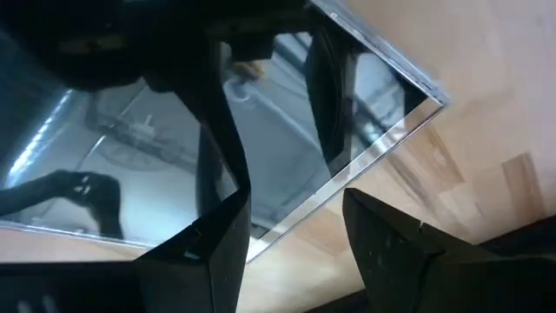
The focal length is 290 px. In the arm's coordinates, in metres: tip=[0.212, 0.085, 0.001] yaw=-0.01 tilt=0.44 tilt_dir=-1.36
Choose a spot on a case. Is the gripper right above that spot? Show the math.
Case: pixel (287, 113)
Spot straight below the gripper: (295, 161)
Offset right in the image ≈ -0.005 m
Offset up in the image ≈ 0.027 m
Image right, in the arm's axes = (cos(yaw), sin(yaw)) = (cos(-0.01), sin(-0.01)) = (1.000, -0.010)
Image up, in the arm's axes = (-sin(yaw), cos(yaw)) = (0.010, 1.000)
Move = offset right * image right + offset up * image up = -0.005 * (1.000, -0.010) + 0.027 * (0.010, 1.000) = (-0.005, 0.027) m
Goal = tip + move = (0.212, 0.085) + (-0.005, 0.027) = (0.207, 0.112) m
Length of the move = sqrt((-0.005)^2 + 0.027^2) = 0.027 m
Lined up (within 0.02 m)? 0.027 >= 0.02, so no
